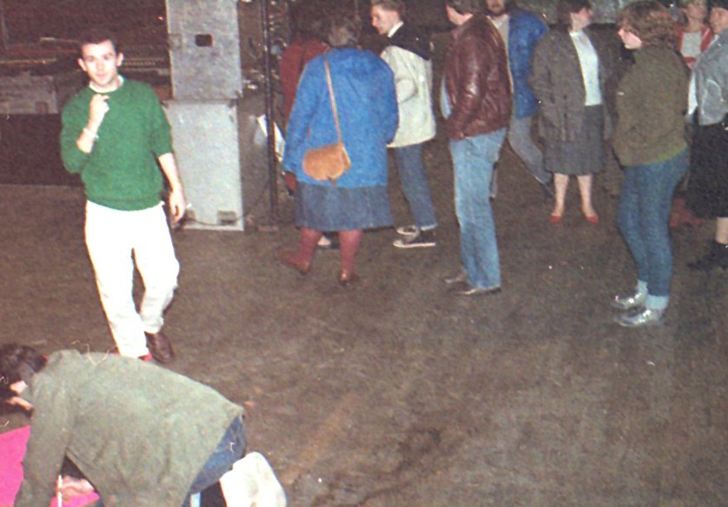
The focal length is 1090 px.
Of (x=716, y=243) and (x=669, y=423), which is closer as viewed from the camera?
(x=669, y=423)

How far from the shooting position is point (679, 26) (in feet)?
27.5

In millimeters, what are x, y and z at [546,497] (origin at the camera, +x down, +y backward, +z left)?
(992, -4474, -737)

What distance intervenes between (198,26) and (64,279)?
2.34 meters

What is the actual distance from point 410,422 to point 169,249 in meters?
1.52

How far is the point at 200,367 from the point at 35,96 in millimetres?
5322

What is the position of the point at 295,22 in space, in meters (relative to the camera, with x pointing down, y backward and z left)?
(-2.05, -9.59, 0.61)

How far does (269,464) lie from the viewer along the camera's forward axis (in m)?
4.76

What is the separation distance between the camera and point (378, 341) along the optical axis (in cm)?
629

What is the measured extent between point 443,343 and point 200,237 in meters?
3.10

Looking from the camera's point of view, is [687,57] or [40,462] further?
[687,57]

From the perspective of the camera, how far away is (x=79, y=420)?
391 cm

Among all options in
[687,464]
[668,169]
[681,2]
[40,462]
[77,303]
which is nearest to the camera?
[40,462]

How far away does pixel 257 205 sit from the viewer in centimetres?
891

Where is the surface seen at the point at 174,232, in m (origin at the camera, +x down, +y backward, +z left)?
(-0.17, -8.92, 1.57)

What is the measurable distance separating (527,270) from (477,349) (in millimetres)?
1565

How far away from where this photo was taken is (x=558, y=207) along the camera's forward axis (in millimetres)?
8865

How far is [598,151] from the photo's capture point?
27.4 feet

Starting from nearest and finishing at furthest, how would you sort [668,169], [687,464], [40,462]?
[40,462] → [687,464] → [668,169]

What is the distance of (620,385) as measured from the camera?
5589 millimetres

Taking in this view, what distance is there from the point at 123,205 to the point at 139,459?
5.72 ft

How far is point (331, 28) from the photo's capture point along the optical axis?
6.64 metres

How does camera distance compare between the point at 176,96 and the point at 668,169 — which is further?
the point at 176,96
